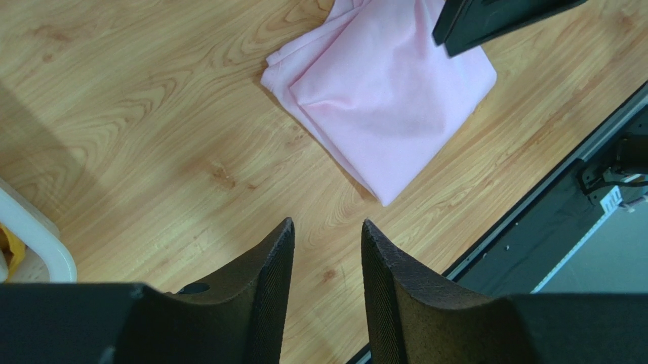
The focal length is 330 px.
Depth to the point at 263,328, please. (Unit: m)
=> Roughly 0.080 m
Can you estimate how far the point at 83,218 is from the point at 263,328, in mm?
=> Roughly 304 mm
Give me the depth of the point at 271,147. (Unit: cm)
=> Roughly 35.0 cm
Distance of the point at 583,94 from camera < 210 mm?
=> No
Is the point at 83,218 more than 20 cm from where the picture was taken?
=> Yes
